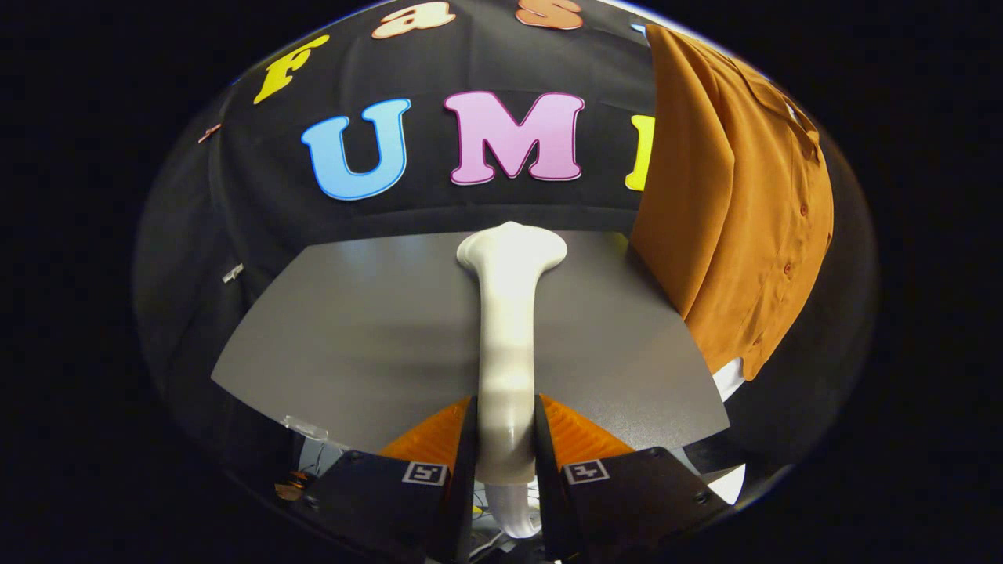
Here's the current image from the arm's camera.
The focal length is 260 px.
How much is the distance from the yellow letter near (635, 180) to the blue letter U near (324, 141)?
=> 36.4 inches
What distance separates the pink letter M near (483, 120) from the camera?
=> 19.7 inches
